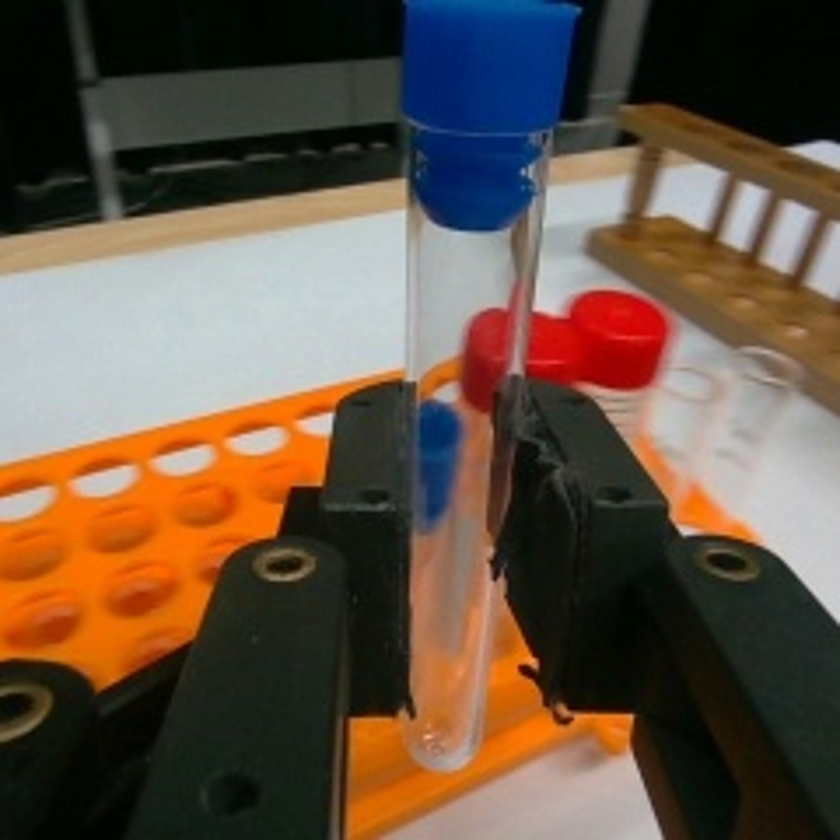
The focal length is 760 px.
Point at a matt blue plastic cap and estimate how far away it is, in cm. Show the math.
Position in the image: (484, 43)
Edges: (404, 66), (565, 66)
Apparent size = 565 - 404 = 161 px
Actual size ≈ 1.3 cm
Depth = focal length * actual size / apparent size = 760 * 1.3 / 161 = 6.1 cm
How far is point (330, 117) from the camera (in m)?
1.837
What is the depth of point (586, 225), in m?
0.494
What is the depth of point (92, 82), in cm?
154.0
